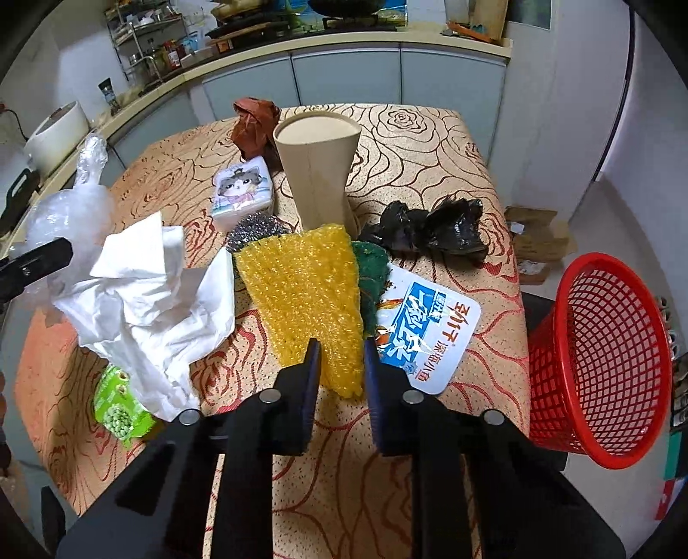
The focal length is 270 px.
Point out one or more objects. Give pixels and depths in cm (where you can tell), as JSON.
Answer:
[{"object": "red mesh basket", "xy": [602, 357]}, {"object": "brown paper wad", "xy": [253, 126], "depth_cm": 20.5}, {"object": "green pea packet", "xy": [121, 413]}, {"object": "steel scourer", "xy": [257, 229], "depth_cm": 15.9}, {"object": "white-blue snack wrapper", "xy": [426, 340], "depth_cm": 14.5}, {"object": "brown paper cup", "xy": [319, 171], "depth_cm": 13.9}]

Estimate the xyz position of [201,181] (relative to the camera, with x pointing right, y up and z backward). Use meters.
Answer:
(-0.174, 0.126, -0.280)

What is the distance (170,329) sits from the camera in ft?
0.438

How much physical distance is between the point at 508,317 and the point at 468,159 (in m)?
0.187

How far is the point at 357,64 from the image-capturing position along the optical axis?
0.650 m

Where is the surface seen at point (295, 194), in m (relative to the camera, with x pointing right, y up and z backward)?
(-0.030, 0.058, -0.164)

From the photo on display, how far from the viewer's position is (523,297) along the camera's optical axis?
0.348 metres

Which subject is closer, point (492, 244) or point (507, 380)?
point (507, 380)

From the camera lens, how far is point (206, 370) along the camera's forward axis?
152 millimetres

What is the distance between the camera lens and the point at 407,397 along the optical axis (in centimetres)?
7.6

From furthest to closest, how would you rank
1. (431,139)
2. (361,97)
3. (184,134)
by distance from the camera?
(361,97) > (184,134) > (431,139)

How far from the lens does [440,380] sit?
0.126 meters

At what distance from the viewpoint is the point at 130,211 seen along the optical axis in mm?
282

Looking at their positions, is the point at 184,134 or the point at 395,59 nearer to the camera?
the point at 184,134

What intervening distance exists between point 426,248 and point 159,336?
0.594ft

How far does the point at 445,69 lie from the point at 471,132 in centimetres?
27.7

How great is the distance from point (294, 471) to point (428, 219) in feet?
0.543

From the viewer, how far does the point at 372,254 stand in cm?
15.9
